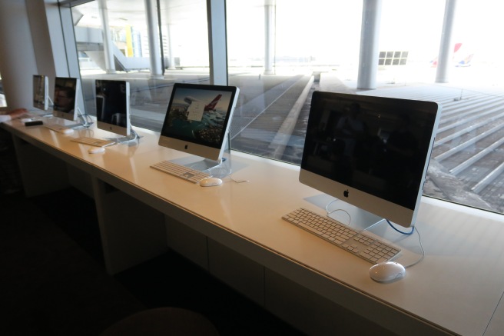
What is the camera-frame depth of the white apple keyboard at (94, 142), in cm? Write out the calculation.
Edge pixels: (71, 139), (116, 143)
True size across the line of sight ~ 33.8 cm
Size in pixels = sqrt((116 - 71)**2 + (143 - 139)**2) = 45 px
Focal length ~ 330 px
Distance = focal length * true size / size in pixels = 330 * 33.8 / 45 = 247.9 cm
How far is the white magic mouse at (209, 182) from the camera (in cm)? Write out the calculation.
Edge pixels: (199, 183), (222, 180)
True size across the line of sight ~ 11.7 cm
Size in pixels = sqrt((222 - 199)**2 + (183 - 180)**2) = 23 px
Distance = focal length * true size / size in pixels = 330 * 11.7 / 23 = 167.9 cm
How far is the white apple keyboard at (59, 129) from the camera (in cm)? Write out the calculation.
Edge pixels: (44, 125), (72, 132)
True size across the line of sight ~ 26.6 cm
Size in pixels = sqrt((72 - 44)**2 + (132 - 125)**2) = 29 px
Distance = focal length * true size / size in pixels = 330 * 26.6 / 29 = 302.7 cm
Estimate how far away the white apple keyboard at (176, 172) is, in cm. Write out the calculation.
Edge pixels: (150, 166), (210, 176)
True size across the line of sight ~ 33.3 cm
Size in pixels = sqrt((210 - 150)**2 + (176 - 166)**2) = 61 px
Distance = focal length * true size / size in pixels = 330 * 33.3 / 61 = 180.1 cm
